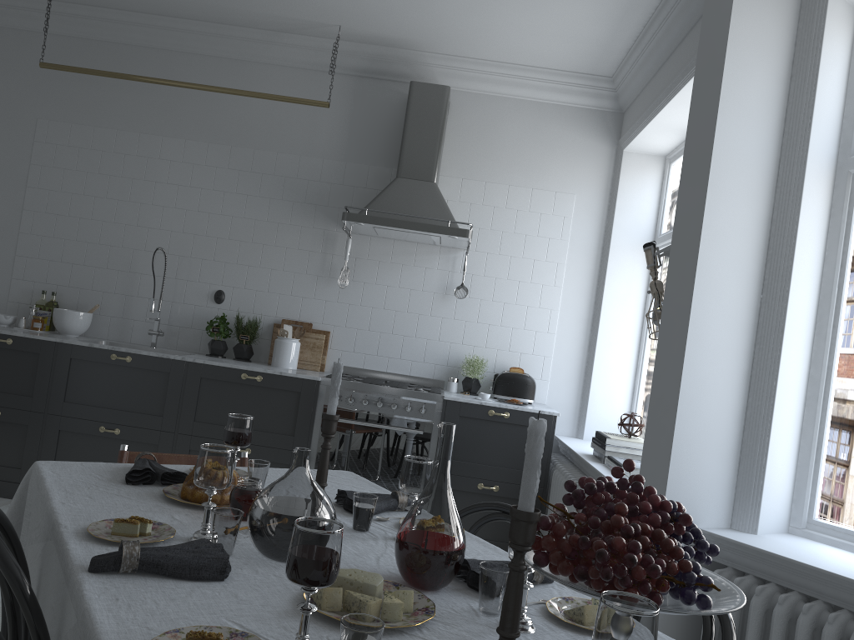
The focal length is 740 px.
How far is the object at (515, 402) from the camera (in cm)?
480.7
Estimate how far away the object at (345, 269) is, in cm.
517.2
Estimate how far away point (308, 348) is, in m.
5.144
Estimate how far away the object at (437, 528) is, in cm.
205.2
